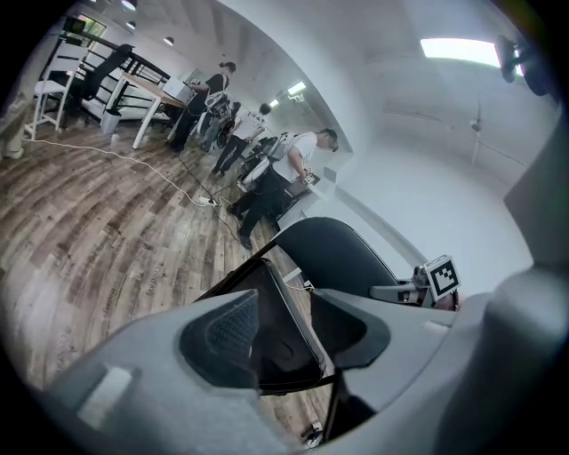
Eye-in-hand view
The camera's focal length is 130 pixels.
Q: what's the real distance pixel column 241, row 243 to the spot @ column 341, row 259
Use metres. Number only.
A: 1.49
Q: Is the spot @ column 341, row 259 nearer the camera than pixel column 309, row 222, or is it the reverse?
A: spot @ column 341, row 259
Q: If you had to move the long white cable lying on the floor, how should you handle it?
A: Lift it gently without yanking it, so that it doesn't pull on whatever it is connected to.
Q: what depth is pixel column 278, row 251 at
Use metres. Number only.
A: 2.24
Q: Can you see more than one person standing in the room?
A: Yes, several people are standing in the background.
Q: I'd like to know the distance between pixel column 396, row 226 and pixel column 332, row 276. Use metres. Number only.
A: 1.77
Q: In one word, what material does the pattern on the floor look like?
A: Wood
